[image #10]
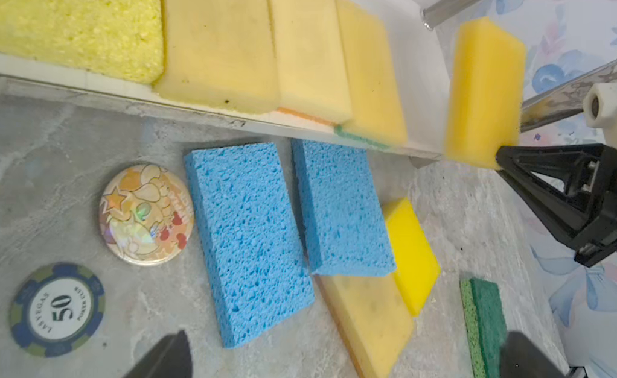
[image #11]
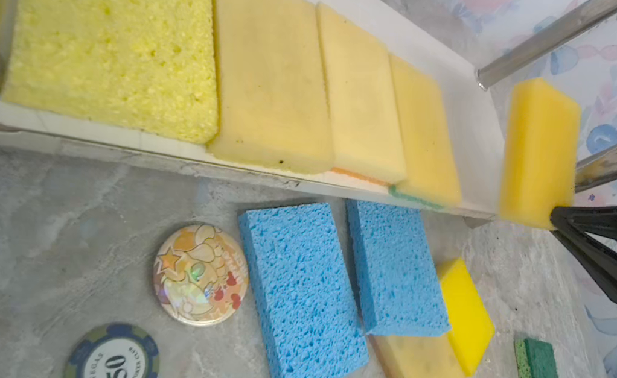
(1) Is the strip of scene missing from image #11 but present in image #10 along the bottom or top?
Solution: bottom
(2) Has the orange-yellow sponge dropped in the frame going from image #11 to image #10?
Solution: no
